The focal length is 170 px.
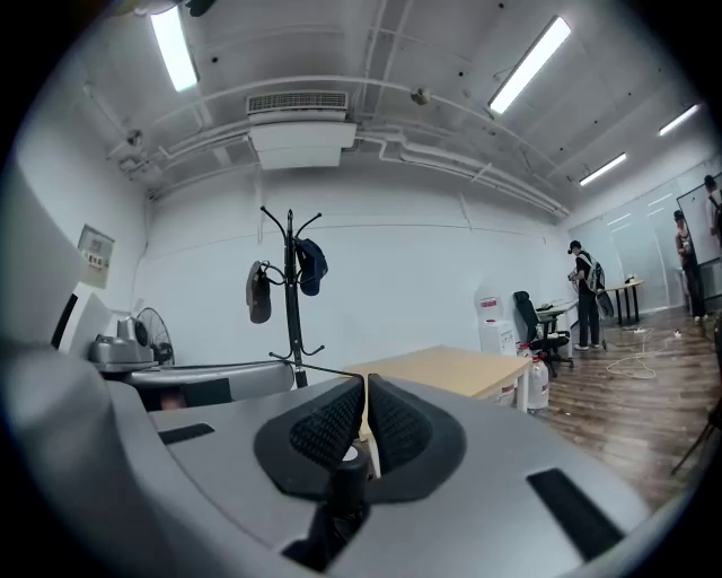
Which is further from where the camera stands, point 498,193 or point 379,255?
point 498,193

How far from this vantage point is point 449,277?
6.579 ft

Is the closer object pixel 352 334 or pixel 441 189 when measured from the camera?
pixel 352 334

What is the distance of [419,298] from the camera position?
185.7cm

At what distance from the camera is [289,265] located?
2.541 ft

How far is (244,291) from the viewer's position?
1.508m

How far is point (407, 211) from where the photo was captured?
2.100 metres

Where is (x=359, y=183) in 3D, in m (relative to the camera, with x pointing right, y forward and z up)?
(-0.081, 2.046, 1.436)

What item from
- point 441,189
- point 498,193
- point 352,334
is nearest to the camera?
point 352,334

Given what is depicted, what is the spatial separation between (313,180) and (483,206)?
2810 millimetres

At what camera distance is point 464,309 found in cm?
195.2

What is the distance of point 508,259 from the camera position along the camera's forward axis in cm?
234.9

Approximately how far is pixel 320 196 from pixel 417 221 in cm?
126.5

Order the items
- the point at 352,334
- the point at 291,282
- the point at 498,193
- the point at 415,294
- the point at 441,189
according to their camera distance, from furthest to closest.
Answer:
the point at 498,193
the point at 441,189
the point at 415,294
the point at 352,334
the point at 291,282

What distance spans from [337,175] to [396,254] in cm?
133.3

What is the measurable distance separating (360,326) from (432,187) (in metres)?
2.313

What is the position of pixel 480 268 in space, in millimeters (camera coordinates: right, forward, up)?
(1616, 2152, 339)

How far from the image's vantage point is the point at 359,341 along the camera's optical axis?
163.3 centimetres

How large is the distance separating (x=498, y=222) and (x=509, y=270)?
90.0cm

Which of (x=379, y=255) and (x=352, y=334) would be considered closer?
(x=352, y=334)

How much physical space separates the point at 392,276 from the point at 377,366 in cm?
94.6

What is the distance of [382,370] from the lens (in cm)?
125.6

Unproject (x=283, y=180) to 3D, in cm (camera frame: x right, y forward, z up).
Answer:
(-104.9, 185.5, 143.9)
